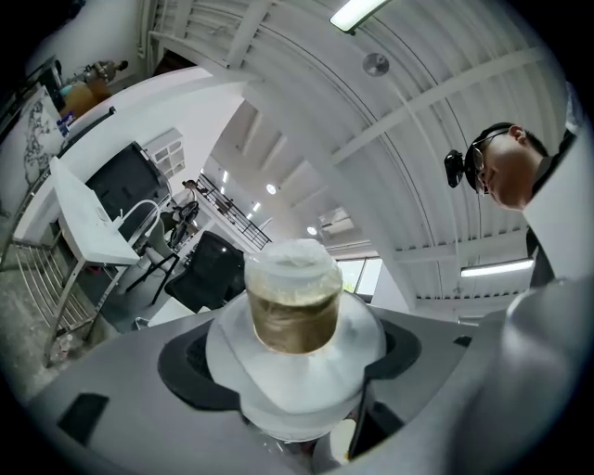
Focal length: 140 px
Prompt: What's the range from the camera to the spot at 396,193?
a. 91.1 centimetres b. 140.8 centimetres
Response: b

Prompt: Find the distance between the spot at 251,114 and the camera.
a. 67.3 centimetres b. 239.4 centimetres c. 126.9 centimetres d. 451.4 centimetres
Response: d

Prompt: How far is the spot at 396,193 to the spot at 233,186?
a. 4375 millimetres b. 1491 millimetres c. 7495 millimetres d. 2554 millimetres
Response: c

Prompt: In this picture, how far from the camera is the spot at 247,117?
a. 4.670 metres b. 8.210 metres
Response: a

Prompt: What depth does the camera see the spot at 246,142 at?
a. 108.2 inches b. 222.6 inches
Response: b

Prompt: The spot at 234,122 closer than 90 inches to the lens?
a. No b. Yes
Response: a

